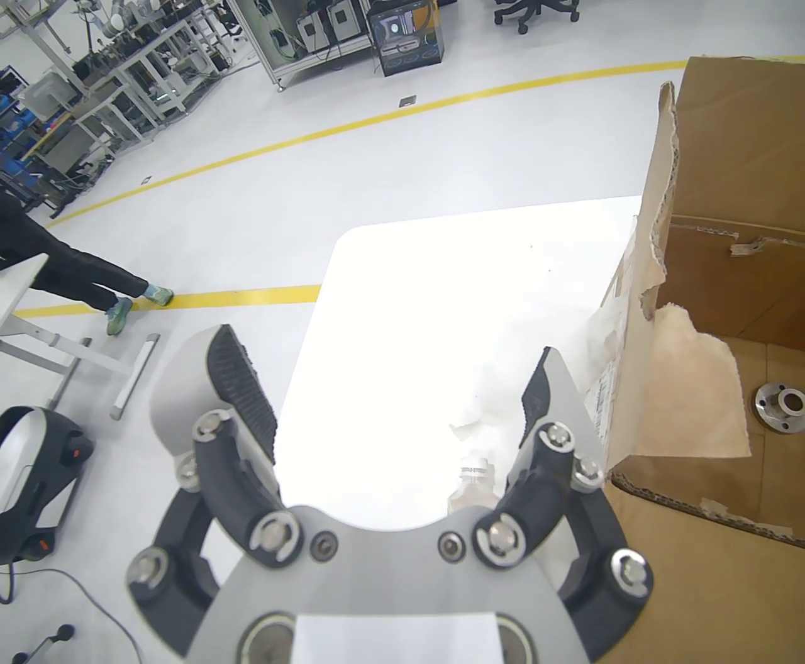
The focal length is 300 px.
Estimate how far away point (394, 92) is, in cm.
214.3
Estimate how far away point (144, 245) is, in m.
2.150
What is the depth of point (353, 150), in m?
1.910
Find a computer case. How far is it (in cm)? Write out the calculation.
Location: (402, 28)
Edge pixels: (374, 44), (440, 26)
Size in the image = sqrt((440 - 374)^2 + (44 - 26)^2) = 68 px
Physical size: about 50.0 cm
Depth = focal length * physical size / size in the image = 300 * 50.0 / 68 = 220.6 cm
